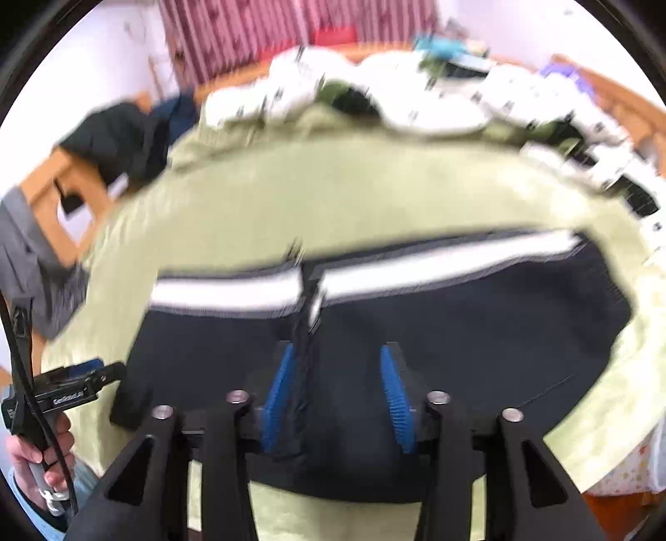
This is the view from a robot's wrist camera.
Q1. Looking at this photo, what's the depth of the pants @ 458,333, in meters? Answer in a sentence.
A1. The camera is 0.236 m from the pants @ 458,333.

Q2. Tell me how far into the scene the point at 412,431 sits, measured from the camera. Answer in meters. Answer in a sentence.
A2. The depth is 0.066 m.

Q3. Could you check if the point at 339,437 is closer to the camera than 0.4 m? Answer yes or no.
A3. yes

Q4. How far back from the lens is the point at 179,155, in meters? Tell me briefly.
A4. About 0.707 m from the camera.

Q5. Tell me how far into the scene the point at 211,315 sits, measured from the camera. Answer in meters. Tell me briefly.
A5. Close to 0.286 m.

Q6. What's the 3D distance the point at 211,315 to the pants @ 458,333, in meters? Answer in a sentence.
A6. They're about 0.281 m apart.

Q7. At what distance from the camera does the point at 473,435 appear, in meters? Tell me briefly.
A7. 0.063 m.

